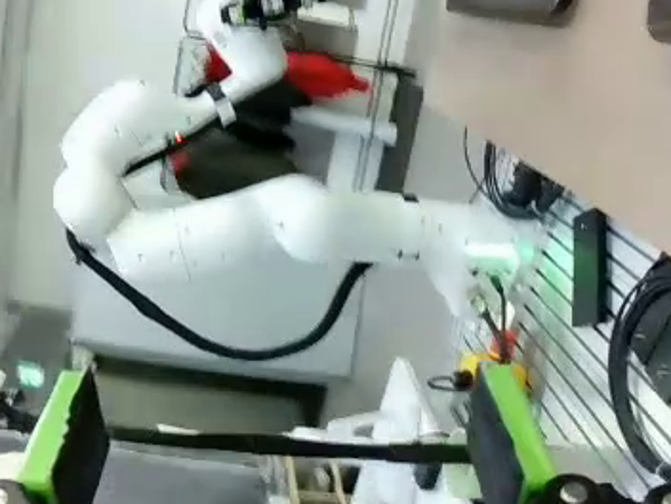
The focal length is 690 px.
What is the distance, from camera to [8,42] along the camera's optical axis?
3.662 meters

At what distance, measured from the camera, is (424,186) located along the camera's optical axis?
3.771m

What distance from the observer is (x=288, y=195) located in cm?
98.1

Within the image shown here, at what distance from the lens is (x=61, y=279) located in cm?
458.3

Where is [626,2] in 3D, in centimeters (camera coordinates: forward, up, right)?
(59.0, 23.0, 28.1)

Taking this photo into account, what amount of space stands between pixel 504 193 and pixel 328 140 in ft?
11.172

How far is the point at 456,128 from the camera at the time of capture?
11.079 feet

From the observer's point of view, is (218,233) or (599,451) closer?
(599,451)

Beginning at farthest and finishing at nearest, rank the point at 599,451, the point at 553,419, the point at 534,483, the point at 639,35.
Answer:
the point at 553,419 → the point at 599,451 → the point at 639,35 → the point at 534,483

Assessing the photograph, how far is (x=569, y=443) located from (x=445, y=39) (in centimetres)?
67.3

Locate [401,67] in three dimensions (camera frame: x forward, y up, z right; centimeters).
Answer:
(430.7, 117.0, 43.3)

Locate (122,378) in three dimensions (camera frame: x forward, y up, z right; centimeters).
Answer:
(451.5, -88.4, -143.4)

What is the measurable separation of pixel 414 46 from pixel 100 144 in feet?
11.646

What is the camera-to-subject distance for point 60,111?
4.205 metres

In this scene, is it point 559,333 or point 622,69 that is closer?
point 622,69

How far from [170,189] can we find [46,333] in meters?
1.343

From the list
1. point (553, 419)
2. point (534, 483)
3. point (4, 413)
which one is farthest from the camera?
point (553, 419)

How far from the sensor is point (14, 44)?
372.8 centimetres

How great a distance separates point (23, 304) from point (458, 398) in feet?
14.087

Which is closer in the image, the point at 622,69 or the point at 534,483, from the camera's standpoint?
the point at 534,483

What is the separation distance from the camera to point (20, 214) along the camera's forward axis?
440.7 cm

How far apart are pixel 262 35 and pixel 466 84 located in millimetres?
327

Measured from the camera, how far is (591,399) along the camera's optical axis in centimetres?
82.5
